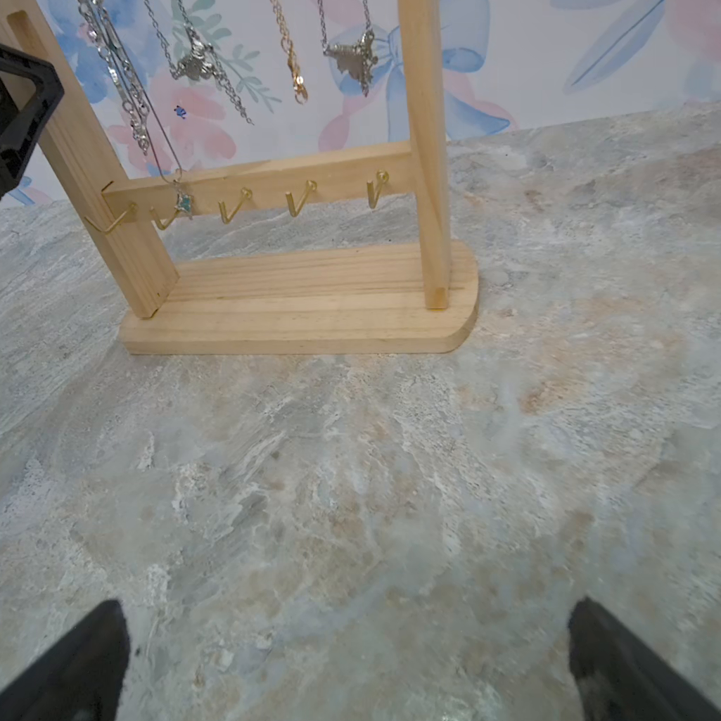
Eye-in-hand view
Is the gap between the fingertips and the jewelry display stand seen at x=392, y=297 smaller than 50 centimeters? (yes/no) yes
